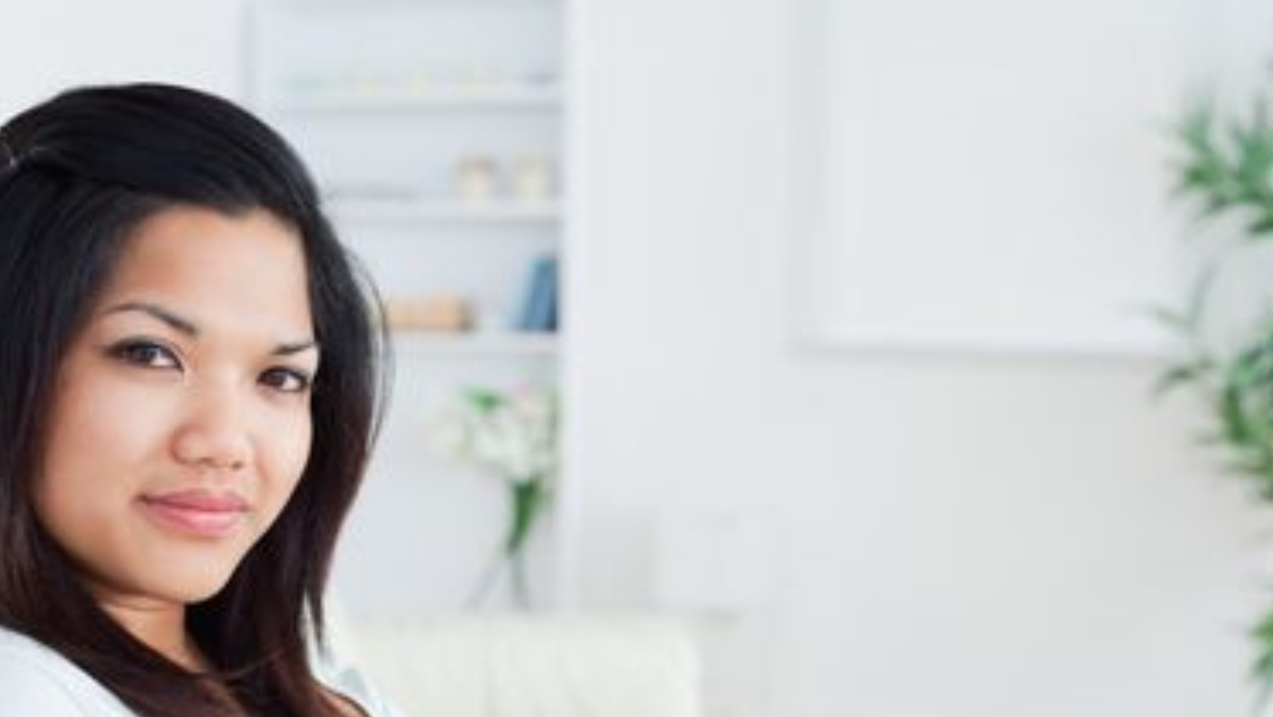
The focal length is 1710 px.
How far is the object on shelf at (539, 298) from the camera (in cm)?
368.4
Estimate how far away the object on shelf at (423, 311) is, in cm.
373.6
